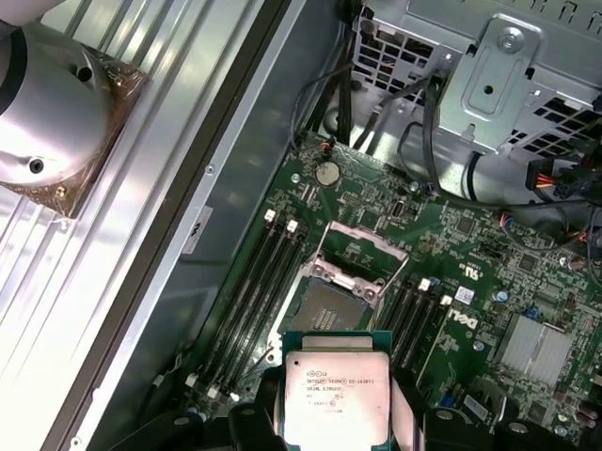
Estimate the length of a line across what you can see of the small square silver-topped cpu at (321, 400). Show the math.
Real span ≈ 4.1 cm
Endpoints: (285, 400), (388, 400)
Span in the image = 388 - 285 = 103 px
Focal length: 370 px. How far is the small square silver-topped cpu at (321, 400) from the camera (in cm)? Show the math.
Distance = focal length * real span / span in the image = 370 * 4.1 / 103 = 14.7 cm
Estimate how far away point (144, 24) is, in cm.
37.0
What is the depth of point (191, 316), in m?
0.289
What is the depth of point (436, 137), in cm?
33.0
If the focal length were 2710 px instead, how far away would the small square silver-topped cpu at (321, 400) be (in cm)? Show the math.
Distance = focal length * real span / span in the image = 2710 * 4.1 / 103 = 107.9 cm
